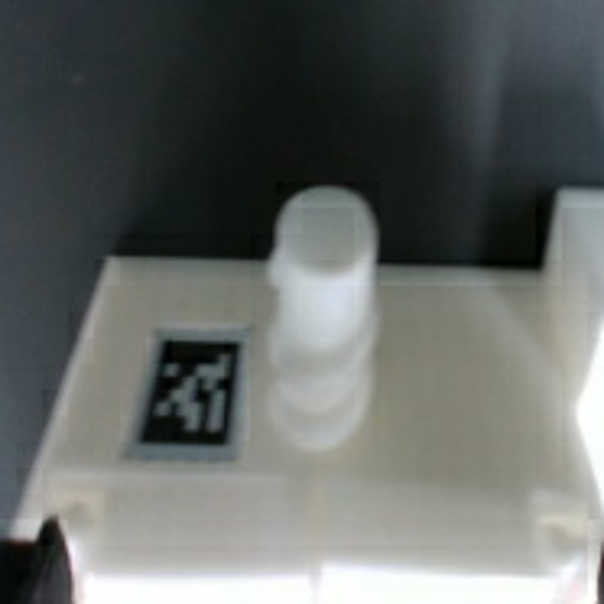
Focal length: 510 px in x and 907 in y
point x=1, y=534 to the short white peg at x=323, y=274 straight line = 155 millimeters.
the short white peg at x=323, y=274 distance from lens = 99 millimeters.
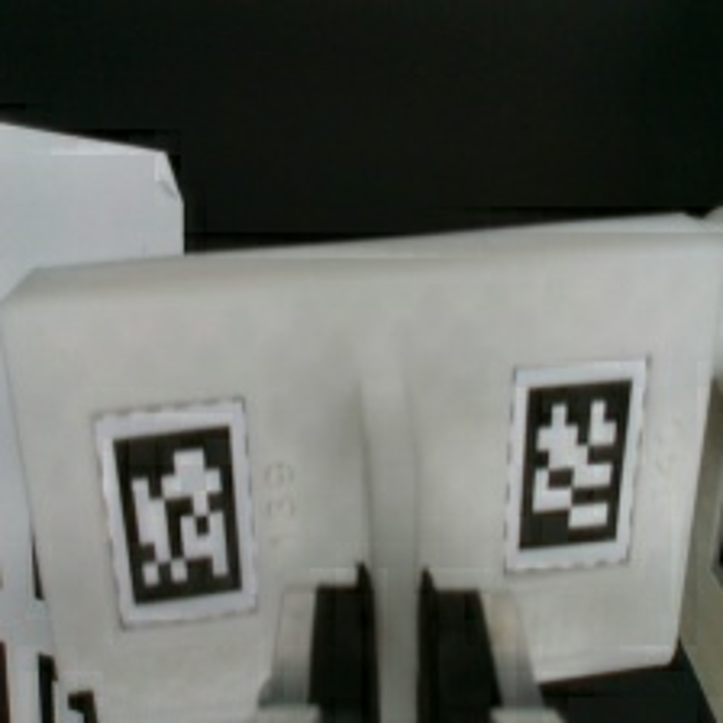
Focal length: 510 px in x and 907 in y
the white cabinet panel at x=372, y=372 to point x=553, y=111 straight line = 72 millimeters.
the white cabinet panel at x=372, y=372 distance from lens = 110 millimeters.
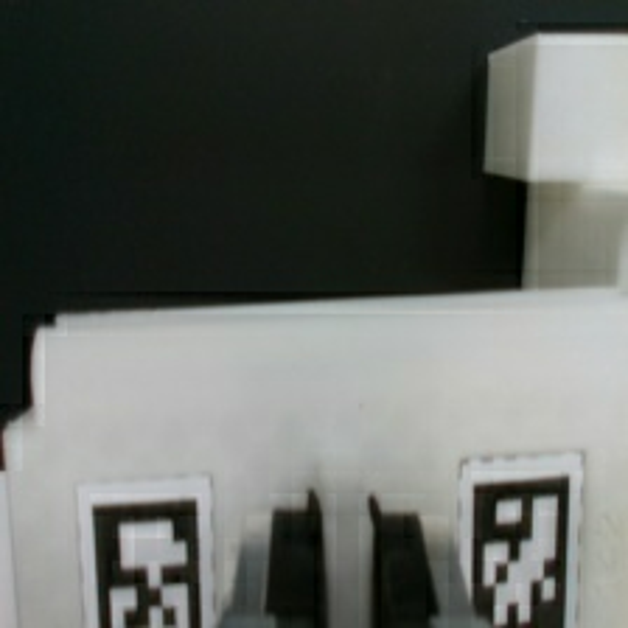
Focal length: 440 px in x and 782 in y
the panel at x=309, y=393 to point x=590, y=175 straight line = 78 millimeters.
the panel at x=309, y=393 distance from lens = 110 millimeters.
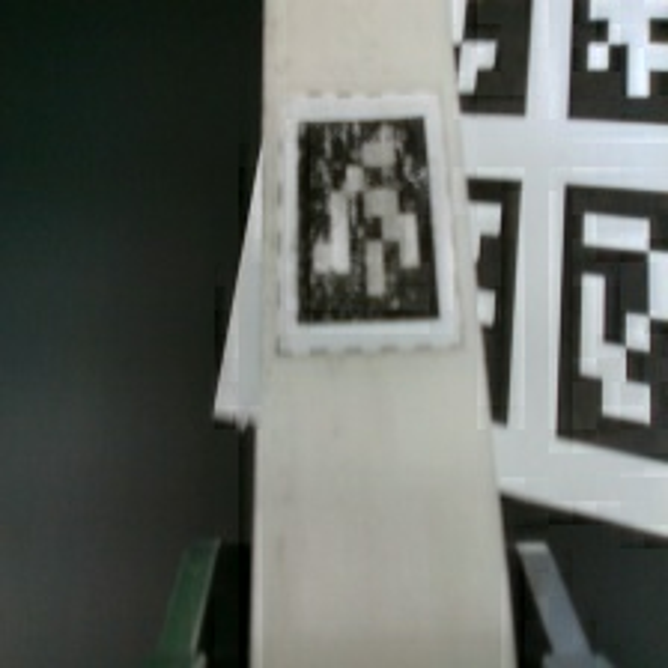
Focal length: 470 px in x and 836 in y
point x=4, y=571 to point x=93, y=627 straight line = 46 millimeters.
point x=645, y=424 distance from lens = 132 millimeters.
